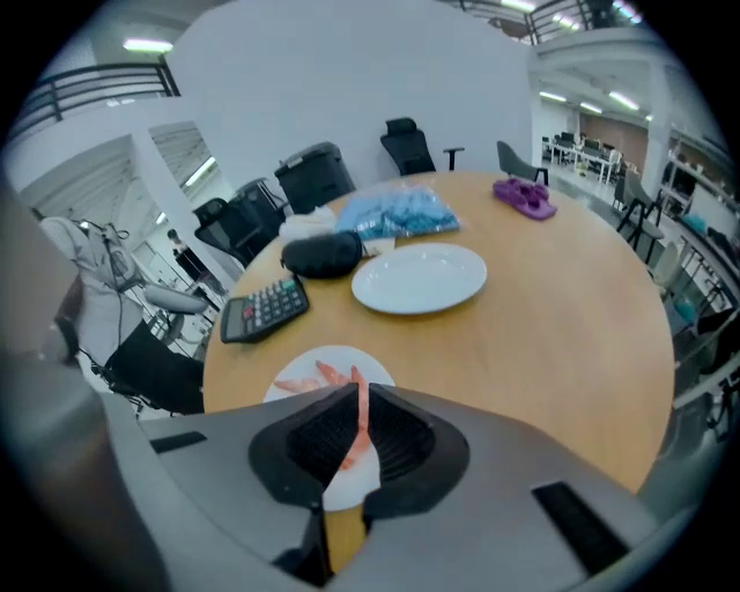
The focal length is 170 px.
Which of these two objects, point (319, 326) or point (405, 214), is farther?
point (405, 214)

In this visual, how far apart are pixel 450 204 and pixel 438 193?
88 mm

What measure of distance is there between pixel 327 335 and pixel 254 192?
1.814m

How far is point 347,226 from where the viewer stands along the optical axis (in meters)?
0.326

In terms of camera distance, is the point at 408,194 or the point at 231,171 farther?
the point at 231,171

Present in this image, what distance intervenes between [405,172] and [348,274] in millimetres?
1650

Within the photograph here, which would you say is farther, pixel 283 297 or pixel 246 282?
pixel 246 282

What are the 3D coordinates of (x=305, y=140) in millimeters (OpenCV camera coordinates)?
(-634, -1634, 1384)

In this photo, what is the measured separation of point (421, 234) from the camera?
0.301 metres

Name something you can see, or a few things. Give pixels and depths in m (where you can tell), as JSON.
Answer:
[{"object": "larger empty white plate", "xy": [419, 281], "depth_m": 0.222}, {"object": "thin pink shrimp", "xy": [360, 427]}]

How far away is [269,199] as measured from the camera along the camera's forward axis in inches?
57.68

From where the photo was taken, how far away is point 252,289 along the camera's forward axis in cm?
37.0

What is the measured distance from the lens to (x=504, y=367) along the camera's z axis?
5.00 inches

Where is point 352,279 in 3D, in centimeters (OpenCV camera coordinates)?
(-2.4, -3.0, 27.5)

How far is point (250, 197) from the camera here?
4.193 ft

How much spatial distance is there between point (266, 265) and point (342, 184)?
1.222 m

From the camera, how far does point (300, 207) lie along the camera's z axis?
137.3 cm

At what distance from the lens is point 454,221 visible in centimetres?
27.3
